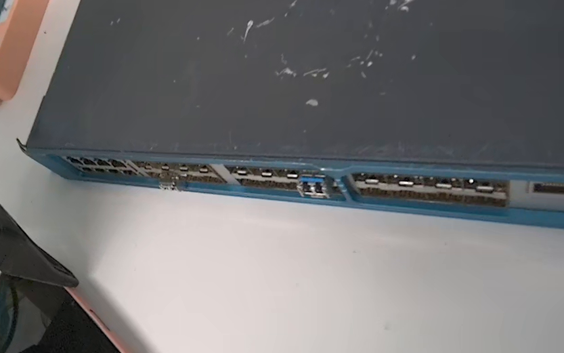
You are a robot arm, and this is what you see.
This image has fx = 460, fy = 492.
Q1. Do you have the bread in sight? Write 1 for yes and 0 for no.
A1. 0

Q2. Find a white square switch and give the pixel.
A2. No white square switch in this image

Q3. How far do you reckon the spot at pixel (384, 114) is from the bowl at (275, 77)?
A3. No bowl in view

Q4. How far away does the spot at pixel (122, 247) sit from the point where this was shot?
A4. About 29.5 centimetres

